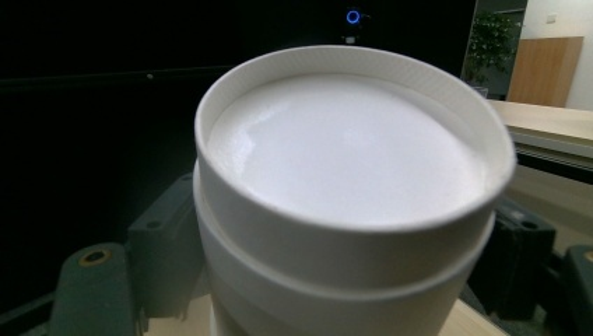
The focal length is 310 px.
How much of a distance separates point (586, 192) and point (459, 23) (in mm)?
817

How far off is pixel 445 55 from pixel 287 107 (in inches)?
45.55

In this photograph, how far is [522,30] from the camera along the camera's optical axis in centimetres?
370.2

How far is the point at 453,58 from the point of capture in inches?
41.61

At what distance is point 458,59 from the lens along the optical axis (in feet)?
3.476

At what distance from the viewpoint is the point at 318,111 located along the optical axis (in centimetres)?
8.6

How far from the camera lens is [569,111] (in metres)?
1.519

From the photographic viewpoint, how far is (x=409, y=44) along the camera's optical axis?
103.4 centimetres

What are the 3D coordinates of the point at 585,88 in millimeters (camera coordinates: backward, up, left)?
(-3078, 801, -2945)

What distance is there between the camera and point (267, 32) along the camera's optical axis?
1.161m

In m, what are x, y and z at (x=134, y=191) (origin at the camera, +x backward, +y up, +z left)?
(-1.141, -0.089, 0.606)

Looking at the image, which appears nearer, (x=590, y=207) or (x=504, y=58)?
(x=590, y=207)

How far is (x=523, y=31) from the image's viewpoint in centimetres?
369.5

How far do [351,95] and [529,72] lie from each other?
428.7cm

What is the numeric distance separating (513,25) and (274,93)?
4717 mm

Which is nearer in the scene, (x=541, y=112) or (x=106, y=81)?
(x=106, y=81)
